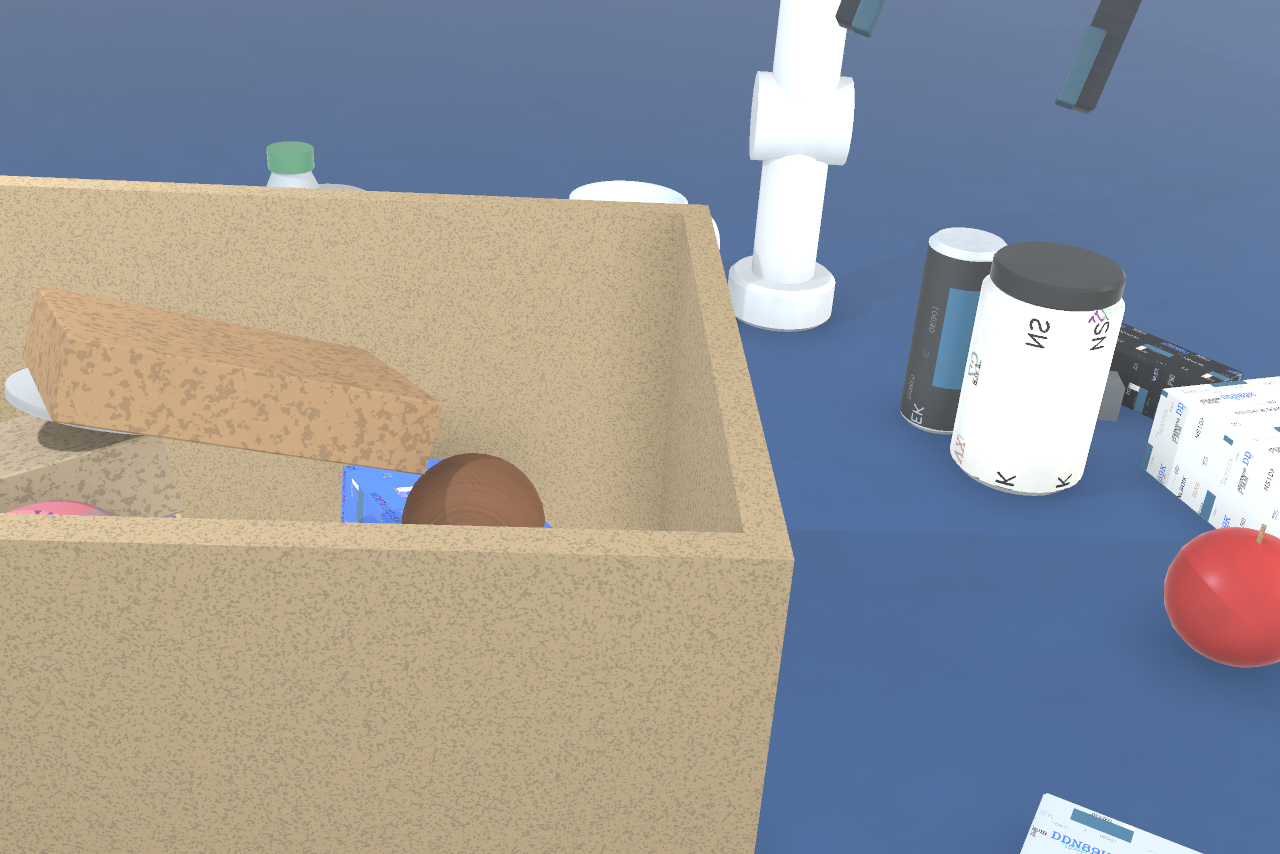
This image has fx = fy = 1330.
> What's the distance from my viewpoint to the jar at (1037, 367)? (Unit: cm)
Its depth is about 80.2 cm.
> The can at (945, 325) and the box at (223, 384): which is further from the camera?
Looks like the can.
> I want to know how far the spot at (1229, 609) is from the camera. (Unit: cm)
67.2 cm, roughly.
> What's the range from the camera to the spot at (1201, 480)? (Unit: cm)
The spot at (1201, 480) sits about 83.6 cm away.
